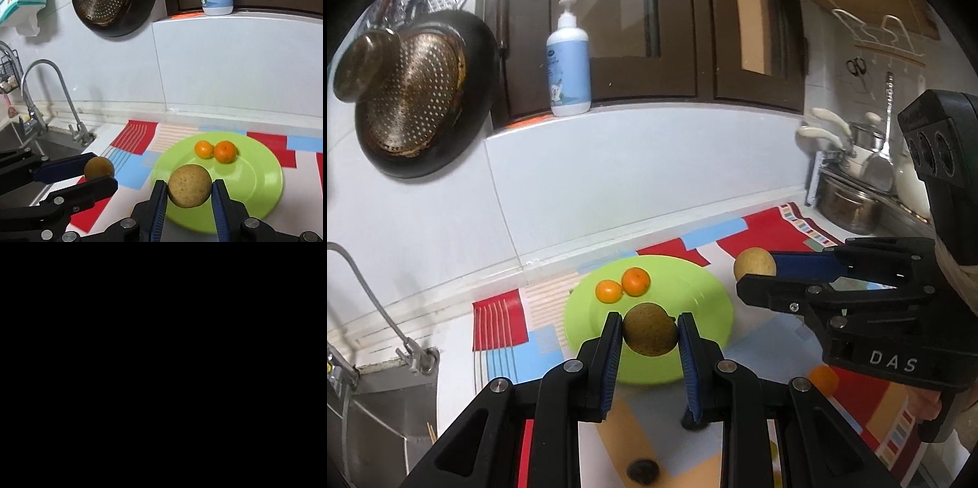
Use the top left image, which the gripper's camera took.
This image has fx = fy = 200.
In the real world, how wide is the yellow-brown round fruit at pixel 189,185? [centimetres]
2.5 centimetres.
The yellow-brown round fruit at pixel 189,185 and the plate at pixel 263,178: which one is nearer to the camera?
The yellow-brown round fruit.
